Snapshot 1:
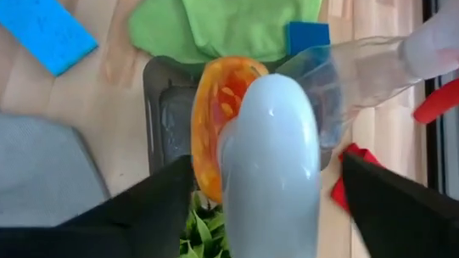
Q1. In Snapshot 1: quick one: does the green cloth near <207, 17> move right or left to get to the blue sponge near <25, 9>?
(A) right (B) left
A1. (B) left

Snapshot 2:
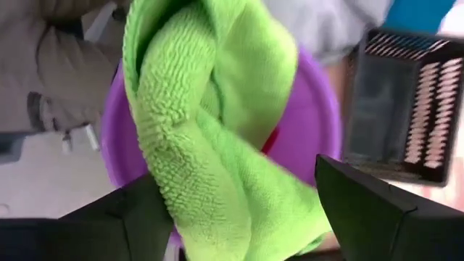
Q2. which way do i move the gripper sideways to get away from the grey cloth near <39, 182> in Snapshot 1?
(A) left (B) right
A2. (B) right

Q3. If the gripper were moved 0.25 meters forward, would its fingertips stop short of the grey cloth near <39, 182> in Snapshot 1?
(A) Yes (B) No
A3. (B) No

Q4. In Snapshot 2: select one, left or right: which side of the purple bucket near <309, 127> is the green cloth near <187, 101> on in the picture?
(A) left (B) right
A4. (A) left

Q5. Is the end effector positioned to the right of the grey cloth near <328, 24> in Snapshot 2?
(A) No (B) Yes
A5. (A) No

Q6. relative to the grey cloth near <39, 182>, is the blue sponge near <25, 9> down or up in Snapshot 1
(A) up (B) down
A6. (A) up

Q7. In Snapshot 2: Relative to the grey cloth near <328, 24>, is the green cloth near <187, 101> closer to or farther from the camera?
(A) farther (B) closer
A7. (B) closer

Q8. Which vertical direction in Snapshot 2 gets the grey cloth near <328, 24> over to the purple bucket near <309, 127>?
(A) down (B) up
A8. (A) down

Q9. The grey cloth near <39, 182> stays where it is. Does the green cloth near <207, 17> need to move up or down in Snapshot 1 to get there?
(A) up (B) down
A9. (B) down

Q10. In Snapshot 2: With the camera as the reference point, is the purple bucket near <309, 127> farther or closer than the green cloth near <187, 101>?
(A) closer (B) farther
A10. (B) farther

